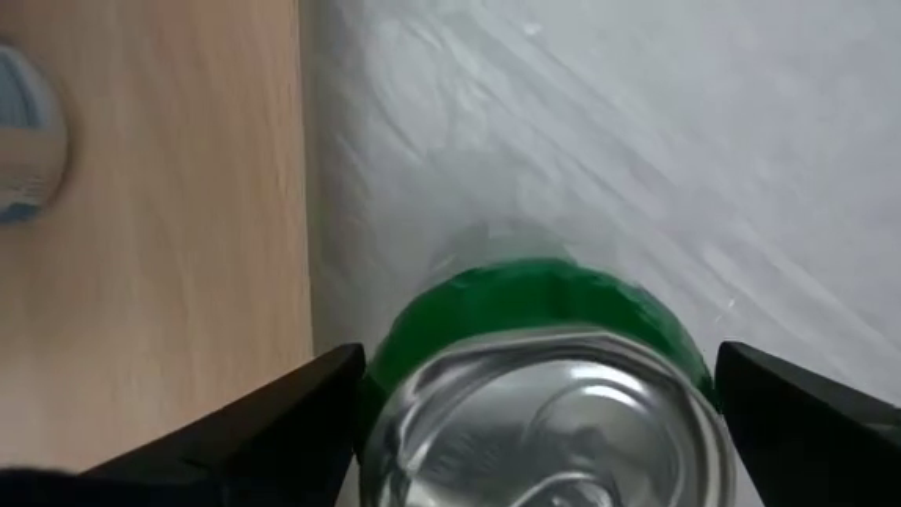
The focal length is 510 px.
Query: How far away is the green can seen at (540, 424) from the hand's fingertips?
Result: approx 2.6 centimeters
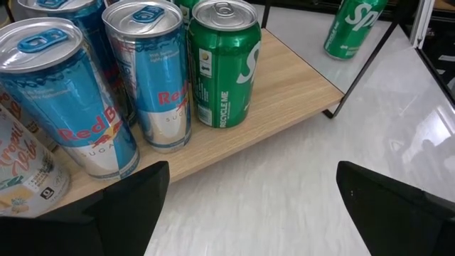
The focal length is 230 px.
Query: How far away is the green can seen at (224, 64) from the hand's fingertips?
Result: approx 11.1 centimeters
